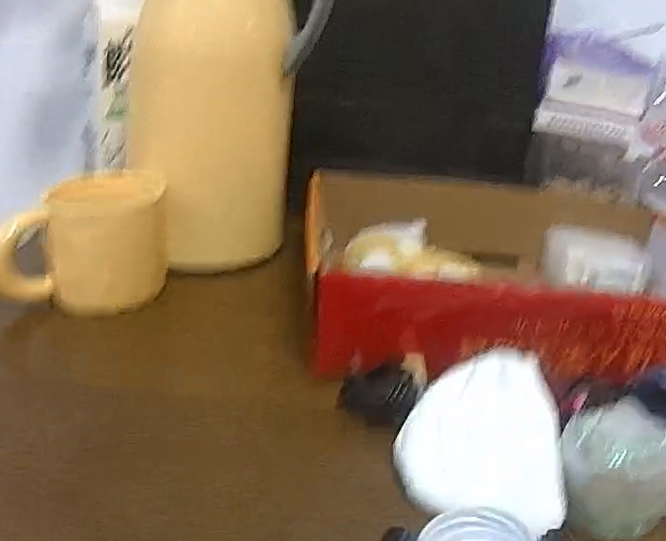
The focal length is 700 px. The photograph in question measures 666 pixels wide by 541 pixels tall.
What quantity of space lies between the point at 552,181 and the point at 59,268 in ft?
1.517

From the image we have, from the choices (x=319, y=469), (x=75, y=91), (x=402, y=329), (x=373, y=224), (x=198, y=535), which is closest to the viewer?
(x=198, y=535)

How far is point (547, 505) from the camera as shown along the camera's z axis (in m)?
0.289

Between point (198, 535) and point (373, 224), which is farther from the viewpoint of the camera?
point (373, 224)

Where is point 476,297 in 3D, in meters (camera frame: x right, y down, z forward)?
(0.083, 0.015, 0.401)

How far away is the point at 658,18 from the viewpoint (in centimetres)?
70.0

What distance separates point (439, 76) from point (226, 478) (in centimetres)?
45.4

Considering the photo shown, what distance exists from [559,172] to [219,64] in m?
0.352

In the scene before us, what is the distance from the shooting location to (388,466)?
1.143 feet

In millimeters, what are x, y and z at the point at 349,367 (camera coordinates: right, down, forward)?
(10, 57, 418)

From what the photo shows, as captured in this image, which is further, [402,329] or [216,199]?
[216,199]

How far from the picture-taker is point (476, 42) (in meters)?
0.636

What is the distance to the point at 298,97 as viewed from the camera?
675 mm

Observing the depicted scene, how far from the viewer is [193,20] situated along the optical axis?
497mm

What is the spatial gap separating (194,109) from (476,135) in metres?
0.284

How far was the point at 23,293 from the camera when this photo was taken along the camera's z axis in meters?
0.472

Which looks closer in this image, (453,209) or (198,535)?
(198,535)

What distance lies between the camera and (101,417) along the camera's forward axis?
37.5 centimetres

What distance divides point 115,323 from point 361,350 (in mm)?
182

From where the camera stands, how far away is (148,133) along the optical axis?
20.81 inches

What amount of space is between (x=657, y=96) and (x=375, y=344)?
0.500 meters

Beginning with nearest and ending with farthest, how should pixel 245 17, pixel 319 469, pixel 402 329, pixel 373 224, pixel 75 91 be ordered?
pixel 319 469 < pixel 402 329 < pixel 245 17 < pixel 373 224 < pixel 75 91

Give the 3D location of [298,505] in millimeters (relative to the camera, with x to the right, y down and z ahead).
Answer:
(-18, 109, 318)
